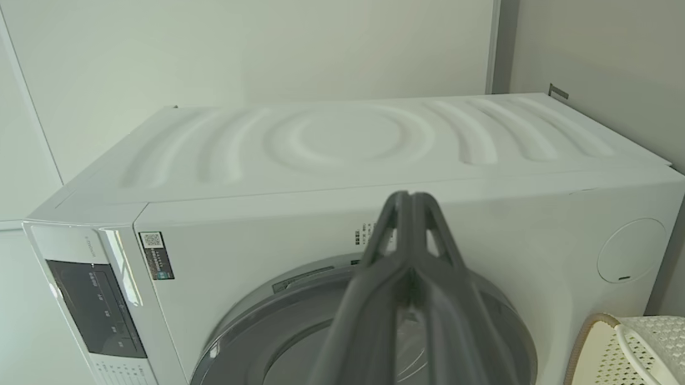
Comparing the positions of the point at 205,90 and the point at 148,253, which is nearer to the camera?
the point at 148,253

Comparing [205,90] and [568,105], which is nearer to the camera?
[568,105]

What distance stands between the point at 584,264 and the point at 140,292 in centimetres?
54.9

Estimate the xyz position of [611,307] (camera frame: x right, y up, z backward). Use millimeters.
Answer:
(390, -167, -557)

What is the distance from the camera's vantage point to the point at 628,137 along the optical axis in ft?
1.885

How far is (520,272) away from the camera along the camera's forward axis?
0.518 meters

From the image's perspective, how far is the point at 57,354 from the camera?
49.62 inches

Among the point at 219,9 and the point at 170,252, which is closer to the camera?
the point at 170,252

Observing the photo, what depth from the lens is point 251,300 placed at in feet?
1.622

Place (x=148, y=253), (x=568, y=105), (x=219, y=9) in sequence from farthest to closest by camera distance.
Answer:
1. (x=219, y=9)
2. (x=568, y=105)
3. (x=148, y=253)

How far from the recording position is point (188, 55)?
37.92 inches

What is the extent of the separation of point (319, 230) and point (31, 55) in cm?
85.3

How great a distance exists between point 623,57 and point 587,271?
0.335 metres

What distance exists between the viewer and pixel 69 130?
3.313ft

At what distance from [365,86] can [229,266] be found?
2.176ft

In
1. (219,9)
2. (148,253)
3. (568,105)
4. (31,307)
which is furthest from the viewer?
(31,307)

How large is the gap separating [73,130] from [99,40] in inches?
8.54

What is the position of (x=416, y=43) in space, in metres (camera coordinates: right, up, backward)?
(0.178, 0.365, -0.989)

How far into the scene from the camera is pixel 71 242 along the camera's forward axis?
462mm

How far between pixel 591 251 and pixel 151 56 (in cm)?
94.8

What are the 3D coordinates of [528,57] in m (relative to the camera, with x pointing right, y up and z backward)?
(0.405, 0.302, -0.865)

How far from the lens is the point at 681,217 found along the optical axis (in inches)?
19.03

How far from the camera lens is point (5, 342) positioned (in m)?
1.228
